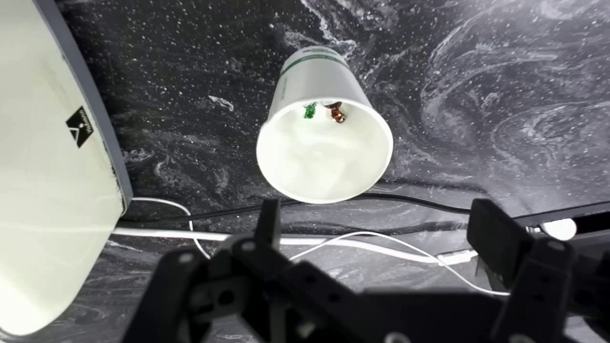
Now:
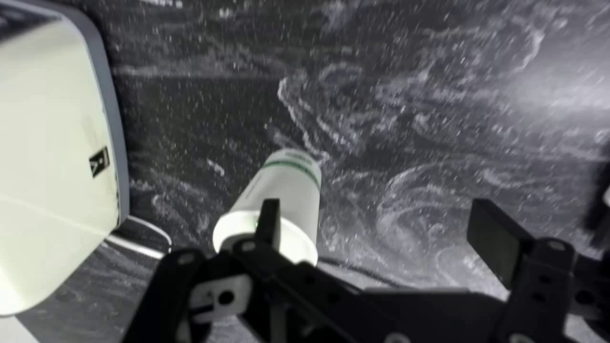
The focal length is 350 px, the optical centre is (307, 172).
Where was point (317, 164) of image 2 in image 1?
[343, 57]
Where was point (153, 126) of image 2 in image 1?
[131, 69]
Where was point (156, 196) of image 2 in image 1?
[159, 164]
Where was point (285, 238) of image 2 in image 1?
[352, 133]
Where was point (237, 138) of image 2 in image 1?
[240, 54]
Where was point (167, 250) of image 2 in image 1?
[189, 227]
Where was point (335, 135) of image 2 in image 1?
[359, 10]
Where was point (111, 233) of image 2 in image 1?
[118, 224]
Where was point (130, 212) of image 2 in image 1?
[134, 193]
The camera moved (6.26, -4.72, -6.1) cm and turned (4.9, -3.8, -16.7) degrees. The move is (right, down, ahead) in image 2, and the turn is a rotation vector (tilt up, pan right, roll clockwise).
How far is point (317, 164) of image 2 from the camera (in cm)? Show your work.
In image 1: (343, 57)
Lens distortion: small
With the camera's turn undone = (343, 57) rotated by (-4.9, 3.8, 16.7) degrees = (392, 106)
Parallax in x = 392 - 317 = 75 px
Pixels from centre = 392 - 307 = 85 px
Depth = (focal length × move right - pixels from centre × move ahead) / parallax = (350 × 6.26 - 85 × (-6.1)) / 75 = (2191 - (-518.5)) / 75 = 2709.5 / 75 = 36.1 cm
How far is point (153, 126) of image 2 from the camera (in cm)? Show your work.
In image 1: (131, 69)
Lens distortion: small
With the camera's turn undone = (131, 69) rotated by (-4.9, 3.8, 16.7) degrees = (193, 63)
Parallax in y = 63 - 126 = -63 px
Pixels from centre = 63 - 172 = -109 px
Depth = (focal length × move down - pixels from centre × move ahead) / parallax = (350 × (-4.72) - (-109) × (-6.1)) / (-63) = (-1652 - 664.9) / (-63) = -2316.9 / (-63) = 36.8 cm
